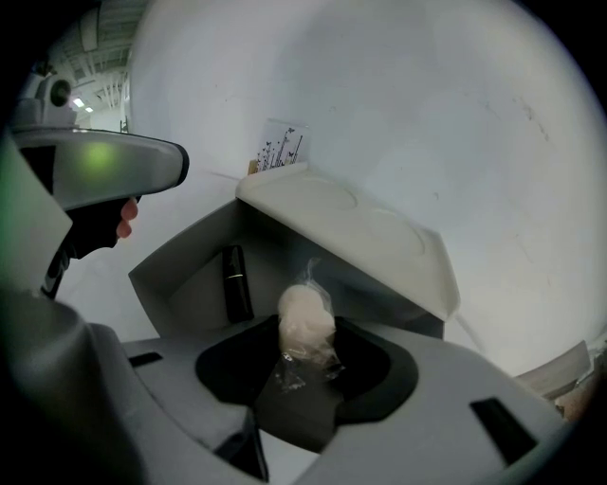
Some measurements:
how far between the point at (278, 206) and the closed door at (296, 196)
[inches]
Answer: No closed door in view
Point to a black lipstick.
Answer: (235, 281)
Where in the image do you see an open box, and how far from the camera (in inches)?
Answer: (180, 283), 4.7 in
